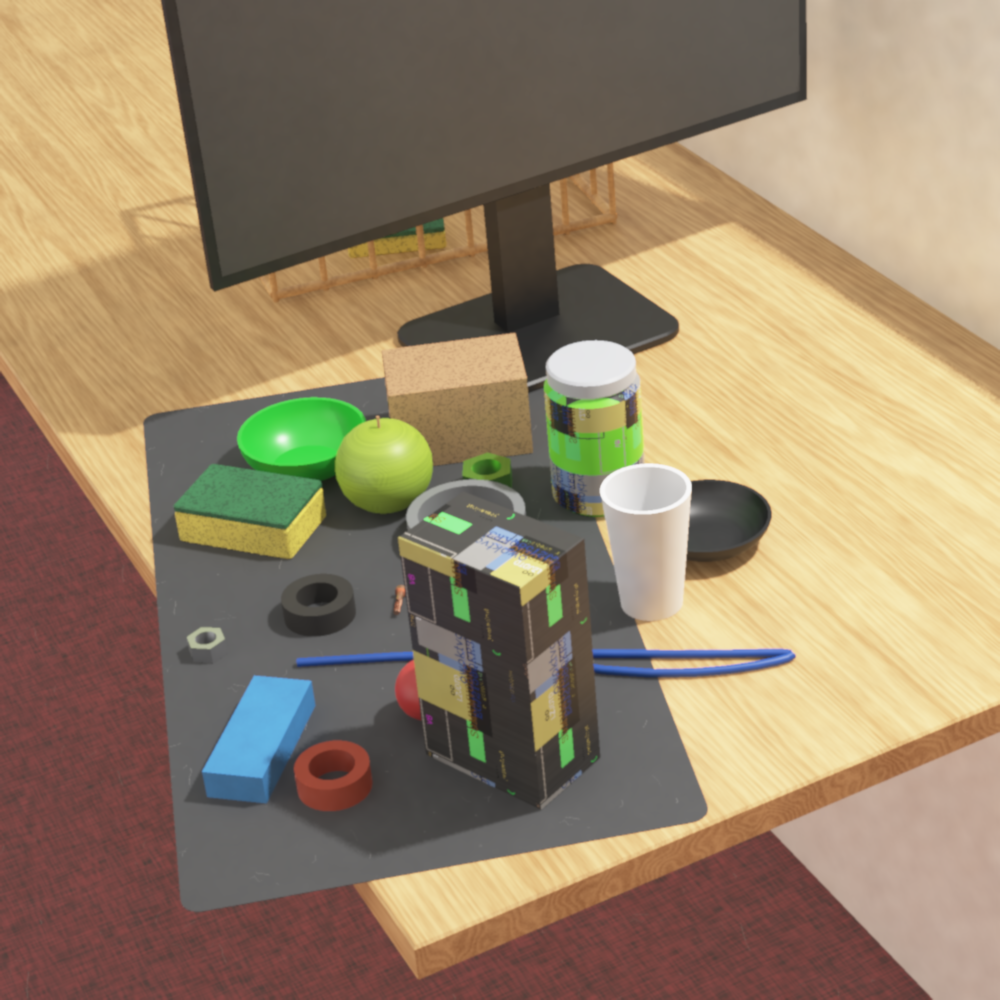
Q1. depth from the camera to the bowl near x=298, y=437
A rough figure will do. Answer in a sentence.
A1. The estimated depth of the bowl near x=298, y=437 from the camera is 189 centimetres.

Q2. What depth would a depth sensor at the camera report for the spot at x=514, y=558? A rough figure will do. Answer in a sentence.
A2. In this image, the depth of the spot at x=514, y=558 is roughly 140 centimetres.

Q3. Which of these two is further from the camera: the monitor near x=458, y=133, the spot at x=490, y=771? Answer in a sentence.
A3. Seen from the camera, of the monitor near x=458, y=133 and the spot at x=490, y=771 the further one is the monitor near x=458, y=133.

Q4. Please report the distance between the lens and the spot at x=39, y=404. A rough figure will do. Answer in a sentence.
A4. In camera coordinates, the spot at x=39, y=404 has a depth of 199 centimetres.

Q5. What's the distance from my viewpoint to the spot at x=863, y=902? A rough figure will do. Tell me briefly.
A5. The spot at x=863, y=902 sits 252 centimetres from the camera.

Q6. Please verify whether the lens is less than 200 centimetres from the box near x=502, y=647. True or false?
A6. true

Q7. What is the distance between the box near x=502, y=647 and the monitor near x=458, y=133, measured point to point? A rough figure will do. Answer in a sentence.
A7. As the crow flies, the box near x=502, y=647 to the monitor near x=458, y=133 is 61 centimetres.

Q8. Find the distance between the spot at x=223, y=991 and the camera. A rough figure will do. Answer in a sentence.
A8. Seen from the camera, the spot at x=223, y=991 lies at a depth of 254 centimetres.

